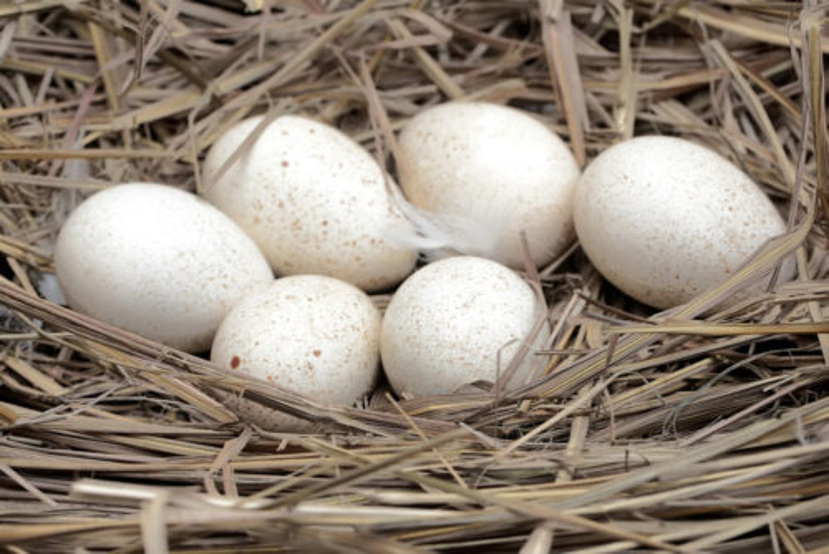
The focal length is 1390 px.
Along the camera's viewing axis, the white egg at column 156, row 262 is 38.6 centimetres out.
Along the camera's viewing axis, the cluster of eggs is 41.5 centimetres out.
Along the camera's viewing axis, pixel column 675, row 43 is 46.0 centimetres out.
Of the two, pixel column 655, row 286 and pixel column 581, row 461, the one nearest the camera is pixel column 581, row 461.
